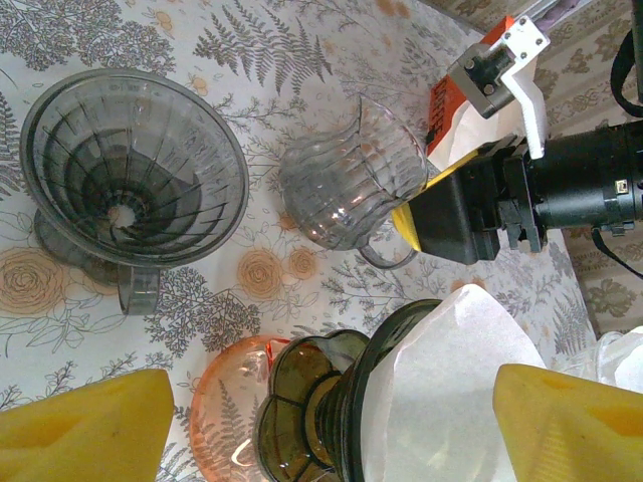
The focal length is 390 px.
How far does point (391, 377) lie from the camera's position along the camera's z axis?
0.12 m

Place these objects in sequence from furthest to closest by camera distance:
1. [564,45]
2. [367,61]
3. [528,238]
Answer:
[564,45] > [367,61] > [528,238]

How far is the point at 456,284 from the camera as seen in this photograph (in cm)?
45.9

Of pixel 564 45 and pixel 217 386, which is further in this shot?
pixel 564 45

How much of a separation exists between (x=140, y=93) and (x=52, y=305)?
13.0cm

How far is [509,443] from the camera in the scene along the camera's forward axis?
87mm

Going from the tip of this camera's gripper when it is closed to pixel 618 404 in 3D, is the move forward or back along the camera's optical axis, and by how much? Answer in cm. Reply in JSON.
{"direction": "back", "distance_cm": 2.4}

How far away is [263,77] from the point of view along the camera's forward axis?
0.36 metres

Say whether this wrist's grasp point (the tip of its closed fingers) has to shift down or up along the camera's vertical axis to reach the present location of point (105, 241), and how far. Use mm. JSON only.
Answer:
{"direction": "up", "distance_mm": 34}

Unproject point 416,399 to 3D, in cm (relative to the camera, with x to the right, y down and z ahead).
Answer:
(4.5, 7.8, 19.2)

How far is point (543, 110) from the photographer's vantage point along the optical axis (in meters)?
0.23

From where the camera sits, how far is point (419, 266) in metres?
0.43

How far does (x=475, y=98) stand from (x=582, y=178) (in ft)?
0.25

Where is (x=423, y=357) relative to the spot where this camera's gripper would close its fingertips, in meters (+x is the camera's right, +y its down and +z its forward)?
(0.044, 0.020, 0.088)

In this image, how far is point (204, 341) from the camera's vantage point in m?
0.27

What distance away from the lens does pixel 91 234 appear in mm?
182

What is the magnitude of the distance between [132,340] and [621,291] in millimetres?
768

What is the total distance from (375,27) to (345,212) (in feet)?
1.09

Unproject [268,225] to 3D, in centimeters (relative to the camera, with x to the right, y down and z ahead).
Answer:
(-4.7, -1.3, 32.5)

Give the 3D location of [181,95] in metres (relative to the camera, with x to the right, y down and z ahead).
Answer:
(-0.080, -0.081, 0.217)

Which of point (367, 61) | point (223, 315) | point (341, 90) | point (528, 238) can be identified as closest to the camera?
point (528, 238)

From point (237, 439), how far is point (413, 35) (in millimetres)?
555

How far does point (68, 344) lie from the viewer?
22.1 cm

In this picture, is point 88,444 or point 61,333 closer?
point 88,444

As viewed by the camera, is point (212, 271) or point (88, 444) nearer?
point (88, 444)

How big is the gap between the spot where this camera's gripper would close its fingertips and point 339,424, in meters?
0.06

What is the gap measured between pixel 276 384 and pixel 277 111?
0.26 meters
